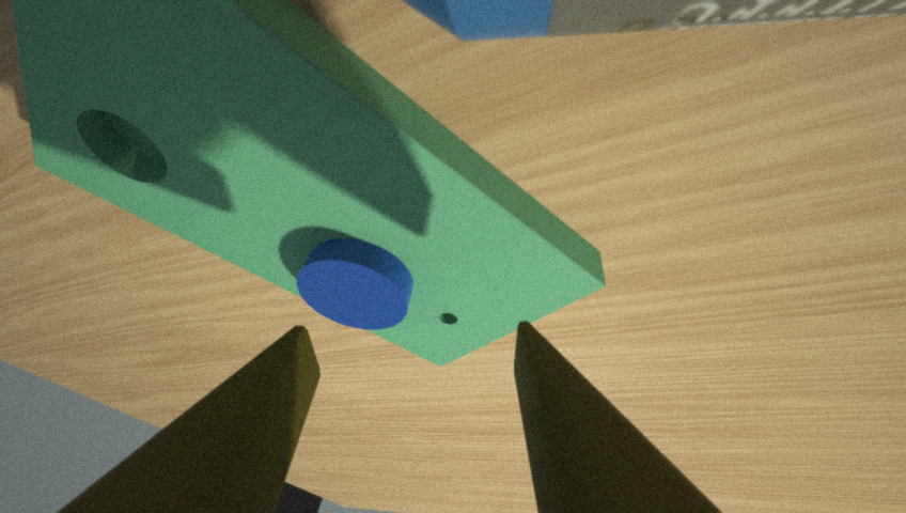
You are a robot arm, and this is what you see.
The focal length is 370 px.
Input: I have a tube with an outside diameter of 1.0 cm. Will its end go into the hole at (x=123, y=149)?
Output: yep
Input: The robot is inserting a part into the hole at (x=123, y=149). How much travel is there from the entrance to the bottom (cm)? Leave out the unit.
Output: 1.0
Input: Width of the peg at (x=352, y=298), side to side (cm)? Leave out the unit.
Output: 3.6
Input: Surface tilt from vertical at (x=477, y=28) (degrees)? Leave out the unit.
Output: 34
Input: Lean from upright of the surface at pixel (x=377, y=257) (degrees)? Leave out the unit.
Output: 0
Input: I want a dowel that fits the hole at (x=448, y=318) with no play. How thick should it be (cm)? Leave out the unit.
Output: 0.7
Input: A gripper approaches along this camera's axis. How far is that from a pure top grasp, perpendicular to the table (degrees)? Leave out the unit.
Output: 47
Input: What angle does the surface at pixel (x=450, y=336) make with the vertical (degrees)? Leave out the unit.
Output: 90
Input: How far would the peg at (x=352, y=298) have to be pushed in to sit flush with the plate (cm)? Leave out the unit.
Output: 0.9
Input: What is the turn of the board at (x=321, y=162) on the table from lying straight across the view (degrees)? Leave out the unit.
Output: 38
